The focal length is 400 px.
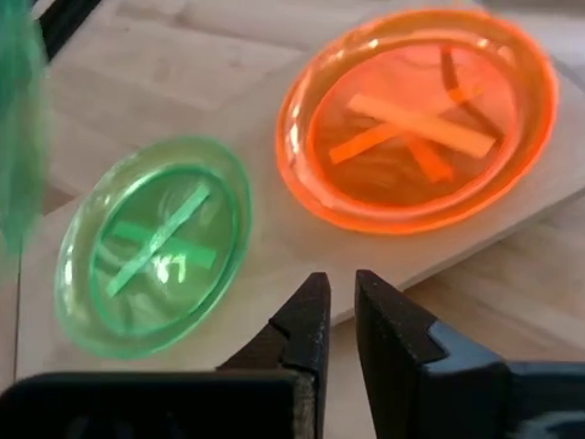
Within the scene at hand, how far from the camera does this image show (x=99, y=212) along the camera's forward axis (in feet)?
1.039

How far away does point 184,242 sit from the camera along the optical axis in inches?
10.95

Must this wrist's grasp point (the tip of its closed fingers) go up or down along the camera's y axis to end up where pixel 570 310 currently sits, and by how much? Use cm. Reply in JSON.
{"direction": "down", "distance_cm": 3.0}

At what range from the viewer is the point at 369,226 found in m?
0.214

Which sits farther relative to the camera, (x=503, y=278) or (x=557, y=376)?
(x=503, y=278)

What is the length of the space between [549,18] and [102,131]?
17.29 inches

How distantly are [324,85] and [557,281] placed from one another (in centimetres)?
18.8

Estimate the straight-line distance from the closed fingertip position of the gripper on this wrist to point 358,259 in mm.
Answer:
112

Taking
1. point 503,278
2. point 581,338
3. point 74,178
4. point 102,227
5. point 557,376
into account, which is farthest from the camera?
point 74,178

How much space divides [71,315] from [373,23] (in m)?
0.294

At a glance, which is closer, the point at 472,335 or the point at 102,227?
the point at 472,335

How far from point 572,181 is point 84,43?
0.611 meters

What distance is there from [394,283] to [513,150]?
0.092 m

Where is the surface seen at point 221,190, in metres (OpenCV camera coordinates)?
(-0.050, -0.020, 0.282)

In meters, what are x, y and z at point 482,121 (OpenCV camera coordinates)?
(0.106, -0.055, 0.218)

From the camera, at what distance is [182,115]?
0.408 m

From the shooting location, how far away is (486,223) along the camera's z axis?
0.652 ft

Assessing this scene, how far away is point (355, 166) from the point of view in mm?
242

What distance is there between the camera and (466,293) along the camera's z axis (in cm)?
23.1

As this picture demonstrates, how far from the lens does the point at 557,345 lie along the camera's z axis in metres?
0.203

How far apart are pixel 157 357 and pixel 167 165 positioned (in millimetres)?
145

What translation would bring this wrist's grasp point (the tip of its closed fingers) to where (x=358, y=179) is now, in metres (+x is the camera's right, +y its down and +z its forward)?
(0.026, -0.042, 0.129)

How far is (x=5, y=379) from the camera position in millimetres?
346

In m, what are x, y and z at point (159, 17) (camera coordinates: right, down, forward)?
(-0.172, -0.260, 0.513)

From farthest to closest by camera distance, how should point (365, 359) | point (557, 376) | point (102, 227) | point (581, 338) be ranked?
1. point (102, 227)
2. point (581, 338)
3. point (365, 359)
4. point (557, 376)

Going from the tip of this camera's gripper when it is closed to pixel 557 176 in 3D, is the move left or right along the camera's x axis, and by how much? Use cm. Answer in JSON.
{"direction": "right", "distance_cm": 12.1}

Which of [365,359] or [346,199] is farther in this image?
[346,199]
